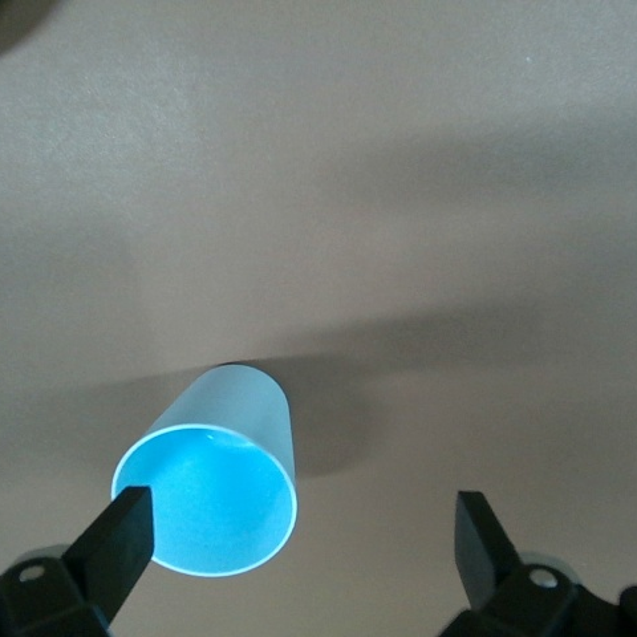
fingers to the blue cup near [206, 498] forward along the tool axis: 9.6cm
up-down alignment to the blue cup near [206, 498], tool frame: down by 3.6cm
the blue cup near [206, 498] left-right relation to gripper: left
